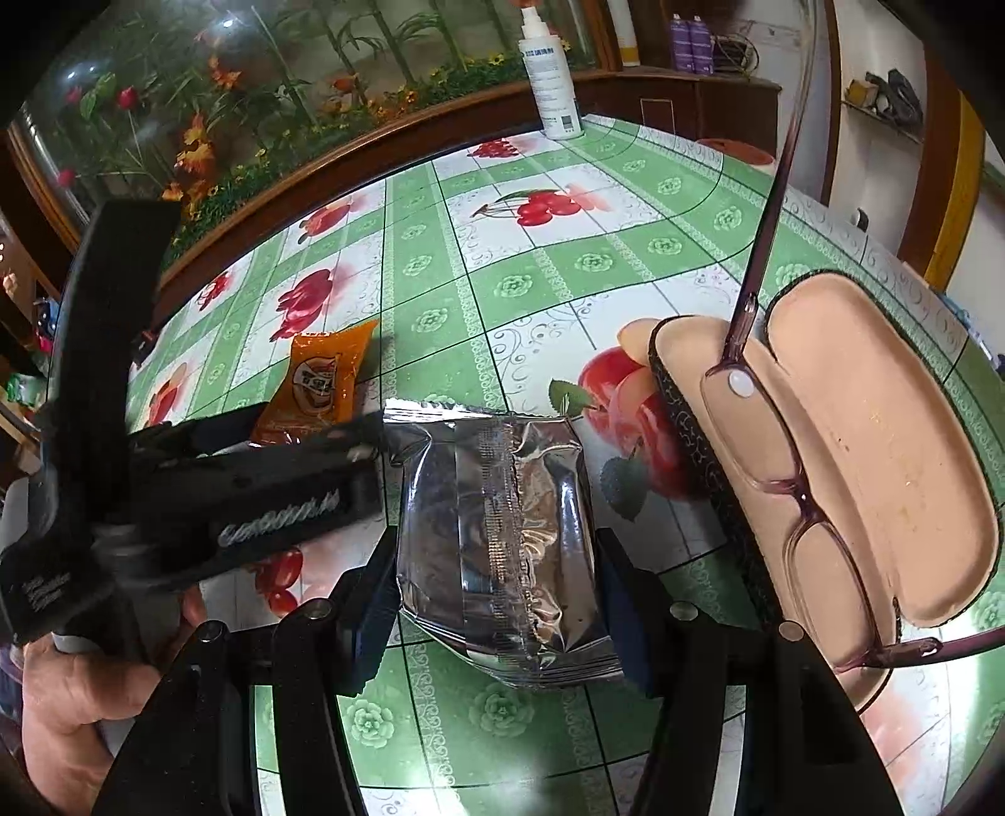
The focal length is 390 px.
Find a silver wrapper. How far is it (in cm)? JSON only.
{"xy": [494, 528], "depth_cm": 10.3}
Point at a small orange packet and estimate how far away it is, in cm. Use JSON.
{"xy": [312, 398], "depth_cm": 18.0}
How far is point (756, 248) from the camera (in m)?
0.10
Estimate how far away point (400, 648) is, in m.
0.12
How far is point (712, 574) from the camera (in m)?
0.11
